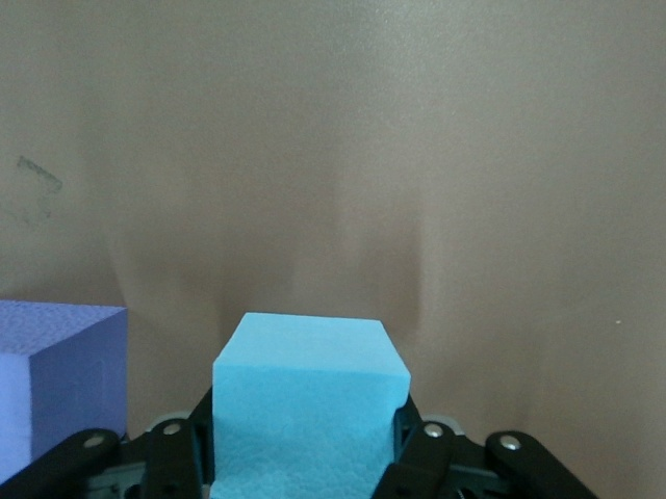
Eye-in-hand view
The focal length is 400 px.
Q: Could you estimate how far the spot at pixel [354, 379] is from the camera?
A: 12cm
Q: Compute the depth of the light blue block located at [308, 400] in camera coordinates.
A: 12cm
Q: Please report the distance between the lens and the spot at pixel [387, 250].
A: 18cm
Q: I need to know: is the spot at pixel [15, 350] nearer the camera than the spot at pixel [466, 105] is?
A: yes
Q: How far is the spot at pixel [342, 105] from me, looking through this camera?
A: 17cm
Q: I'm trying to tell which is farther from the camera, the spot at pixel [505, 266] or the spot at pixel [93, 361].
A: the spot at pixel [505, 266]
